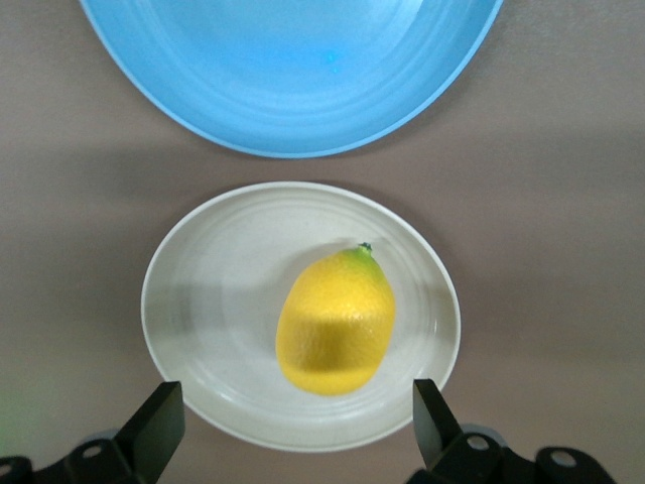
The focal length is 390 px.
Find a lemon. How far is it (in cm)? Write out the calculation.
Pixel: (337, 317)
Endpoints: (316, 392), (358, 246)
Span in pixels = sqrt((358 - 316)^2 + (392 - 246)^2) = 152 px
Actual span ≈ 8.3 cm
Depth = focal length * actual span / span in pixels = 390 * 8.3 / 152 = 21.3 cm
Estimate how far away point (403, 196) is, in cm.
23.1
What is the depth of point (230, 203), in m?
0.218
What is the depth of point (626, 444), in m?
0.288
